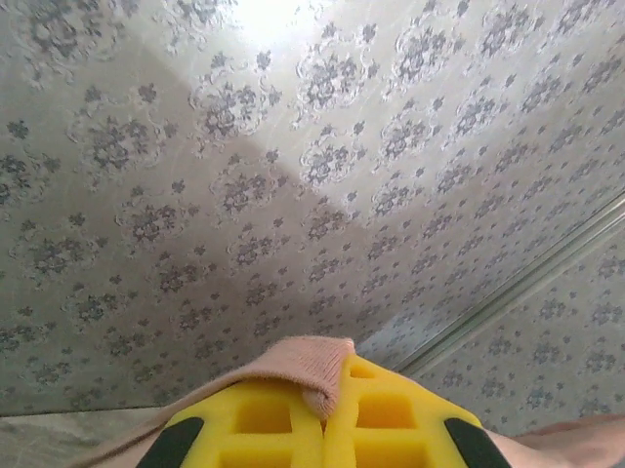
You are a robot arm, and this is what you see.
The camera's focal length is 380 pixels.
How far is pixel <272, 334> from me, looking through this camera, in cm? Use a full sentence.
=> The distance from the camera to pixel <272, 334> is 58.3 centimeters.
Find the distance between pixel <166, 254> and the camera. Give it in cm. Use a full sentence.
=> From where the picture was taken, pixel <166, 254> is about 38.5 centimeters away.
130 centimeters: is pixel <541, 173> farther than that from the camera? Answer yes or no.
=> no
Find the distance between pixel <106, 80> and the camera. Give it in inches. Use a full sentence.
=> The camera sees pixel <106, 80> at a depth of 10.0 inches.
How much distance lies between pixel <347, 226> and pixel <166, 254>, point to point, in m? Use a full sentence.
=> distance from pixel <347, 226> to pixel <166, 254> is roughly 0.206 meters
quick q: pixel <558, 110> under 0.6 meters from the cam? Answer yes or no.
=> yes
